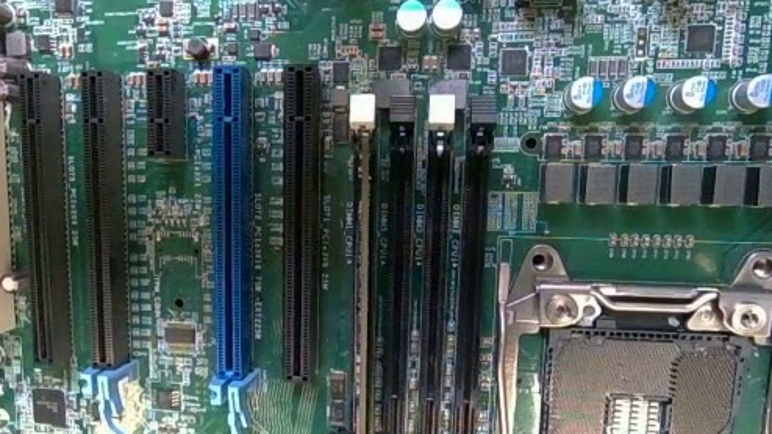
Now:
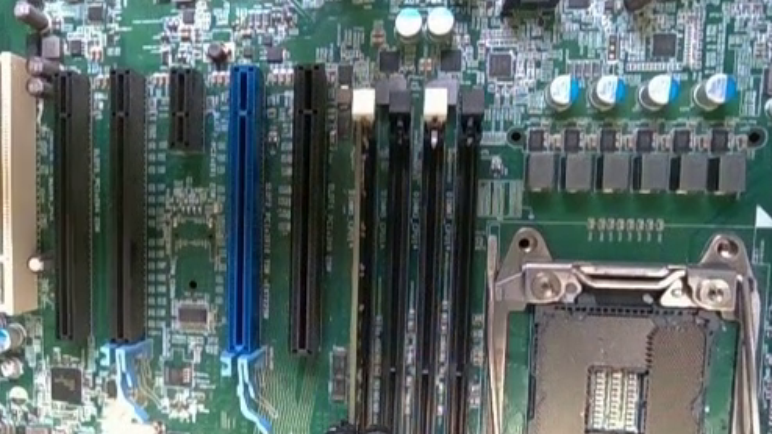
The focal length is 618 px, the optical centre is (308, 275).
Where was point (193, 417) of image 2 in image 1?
out of view
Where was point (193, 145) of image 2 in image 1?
[174, 153]
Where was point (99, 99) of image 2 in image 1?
[71, 100]
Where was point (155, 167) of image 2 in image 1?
[135, 177]
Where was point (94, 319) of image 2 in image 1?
[76, 339]
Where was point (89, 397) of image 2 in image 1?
[74, 419]
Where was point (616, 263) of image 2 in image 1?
[640, 282]
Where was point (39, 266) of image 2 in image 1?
[13, 285]
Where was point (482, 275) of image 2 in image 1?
[491, 294]
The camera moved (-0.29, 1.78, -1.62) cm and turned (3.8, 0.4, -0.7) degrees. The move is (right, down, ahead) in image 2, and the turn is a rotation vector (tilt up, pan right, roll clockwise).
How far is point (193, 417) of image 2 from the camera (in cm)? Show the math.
Same point in image 1: out of view, so can't triangulate
Depth by eye ≈ 21.2 cm
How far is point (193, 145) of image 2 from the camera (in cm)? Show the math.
Same point in image 1: (174, 153)
Lens distortion: small
Without the rotation = (174, 153) rotated by (-3.8, -0.4, 0.7) degrees = (172, 193)
Shift in y = 193 - 145 = 48 px
Pixels from centre = 193 - 275 = -82 px
Depth = (focal length * move down - pixels from centre * move ahead) / shift = (618 * 1.78 - (-82) * (-1.62)) / 48 = (1100.04 - 132.84) / 48 = 967.2 / 48 = 20.2 cm
